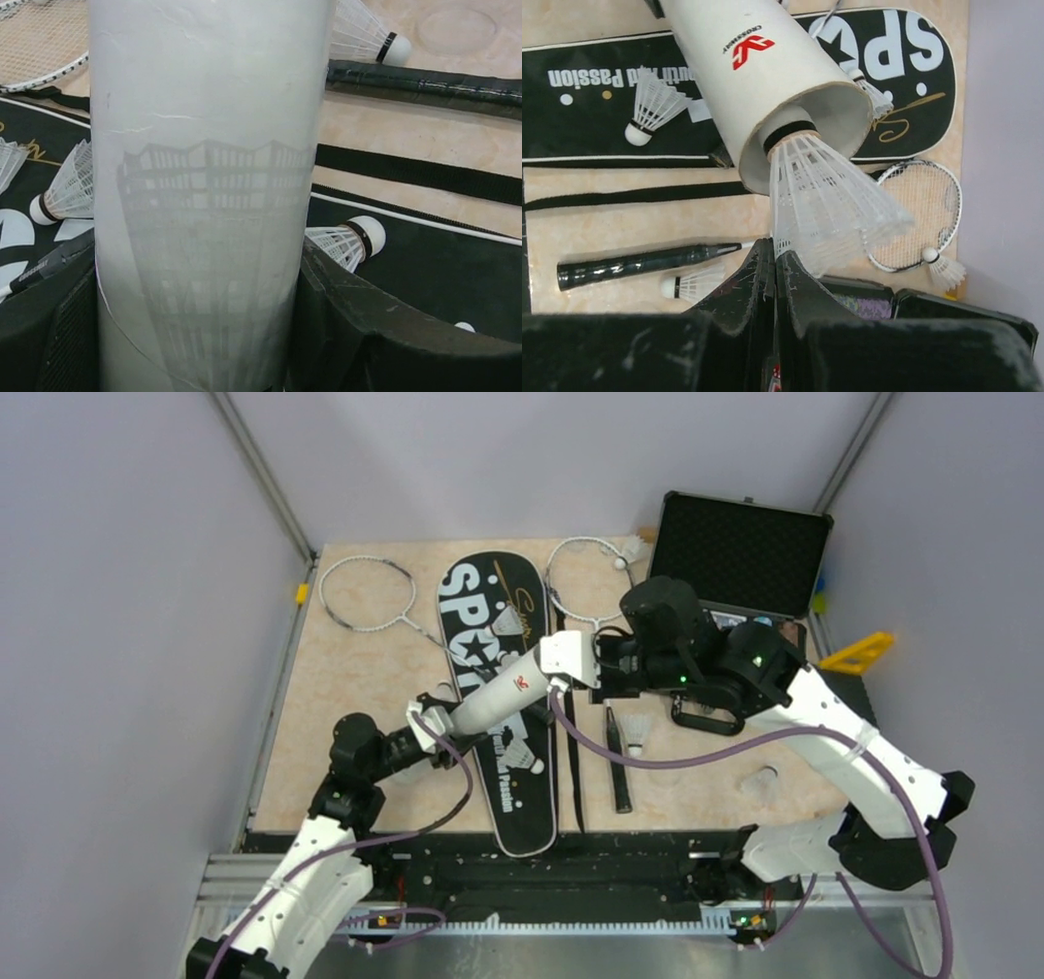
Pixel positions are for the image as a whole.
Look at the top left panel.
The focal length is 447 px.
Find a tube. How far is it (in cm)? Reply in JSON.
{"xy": [213, 145], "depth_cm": 8.3}
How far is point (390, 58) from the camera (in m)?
0.375
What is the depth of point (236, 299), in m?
0.092
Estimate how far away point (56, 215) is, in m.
0.355
